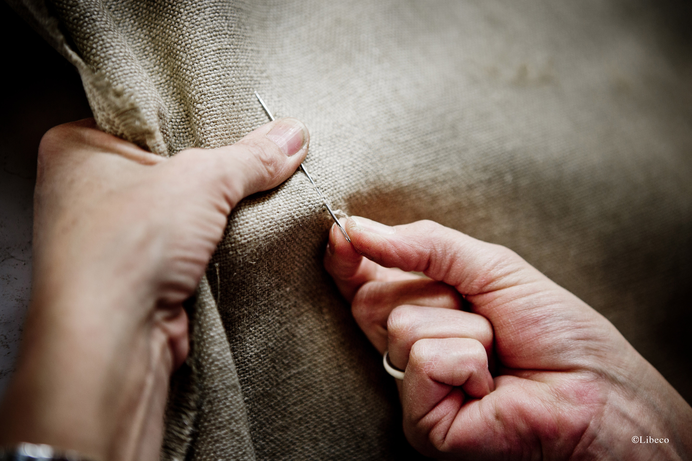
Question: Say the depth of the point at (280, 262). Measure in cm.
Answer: 17.3cm.

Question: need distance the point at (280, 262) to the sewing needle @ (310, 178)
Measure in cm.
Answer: 3.5cm.

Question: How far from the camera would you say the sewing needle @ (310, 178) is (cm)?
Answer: 17.4cm.

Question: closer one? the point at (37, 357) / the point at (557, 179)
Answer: The point at (37, 357).

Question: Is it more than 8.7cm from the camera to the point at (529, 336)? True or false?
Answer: True.

